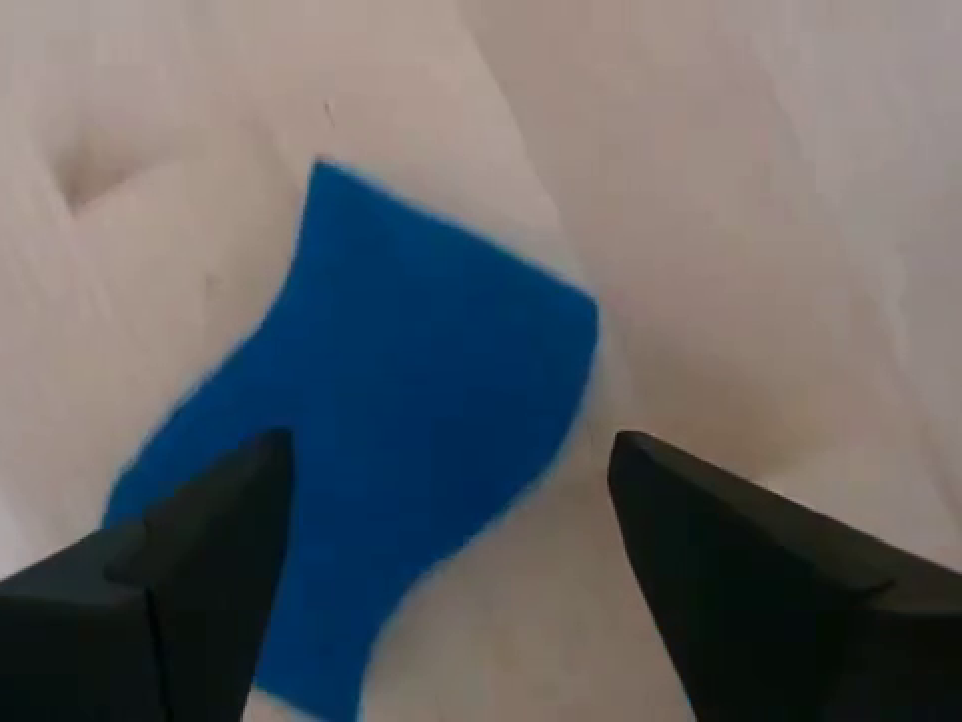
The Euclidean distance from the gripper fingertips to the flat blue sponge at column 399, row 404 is 3cm.
